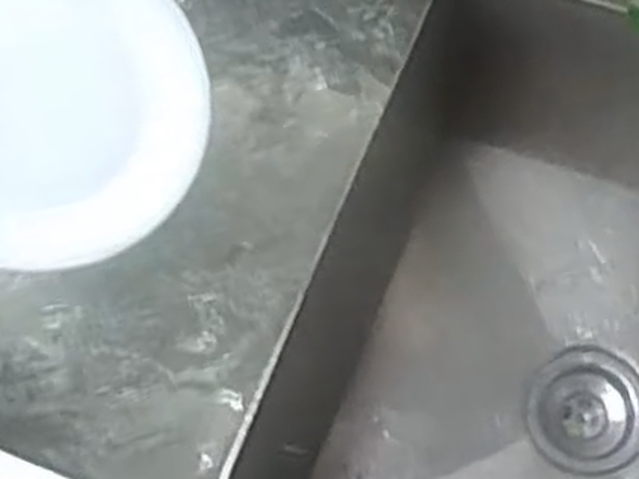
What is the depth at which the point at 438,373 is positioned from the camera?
3.248ft

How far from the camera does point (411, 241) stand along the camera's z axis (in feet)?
3.317

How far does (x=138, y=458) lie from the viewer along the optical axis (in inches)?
28.06

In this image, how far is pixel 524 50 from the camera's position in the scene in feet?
2.852

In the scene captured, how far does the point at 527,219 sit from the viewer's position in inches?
39.97

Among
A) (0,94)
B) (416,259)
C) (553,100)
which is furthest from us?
(416,259)

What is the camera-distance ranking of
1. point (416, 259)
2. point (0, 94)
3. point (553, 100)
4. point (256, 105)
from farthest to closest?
point (416, 259) > point (553, 100) > point (256, 105) > point (0, 94)

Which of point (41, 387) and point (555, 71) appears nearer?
point (41, 387)

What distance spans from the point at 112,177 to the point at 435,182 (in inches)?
15.41

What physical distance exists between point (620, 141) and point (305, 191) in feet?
1.130

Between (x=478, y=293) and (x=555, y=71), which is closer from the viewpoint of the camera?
(x=555, y=71)

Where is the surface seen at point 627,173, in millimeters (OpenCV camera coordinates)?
(301, -65, 986)

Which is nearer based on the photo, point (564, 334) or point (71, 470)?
point (71, 470)

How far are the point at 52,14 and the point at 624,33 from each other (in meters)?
0.443

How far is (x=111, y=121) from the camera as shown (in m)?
0.721

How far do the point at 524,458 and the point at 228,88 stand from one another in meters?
0.441

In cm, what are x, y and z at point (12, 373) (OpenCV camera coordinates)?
(-21.8, 9.5, 76.3)

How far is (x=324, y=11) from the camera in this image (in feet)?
2.734

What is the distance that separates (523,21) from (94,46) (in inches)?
13.66

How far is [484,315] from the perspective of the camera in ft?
3.295

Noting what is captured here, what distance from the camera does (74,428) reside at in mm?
734

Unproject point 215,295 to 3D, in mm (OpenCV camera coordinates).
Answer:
(-73, 39, 743)

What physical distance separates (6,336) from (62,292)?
4.9 centimetres
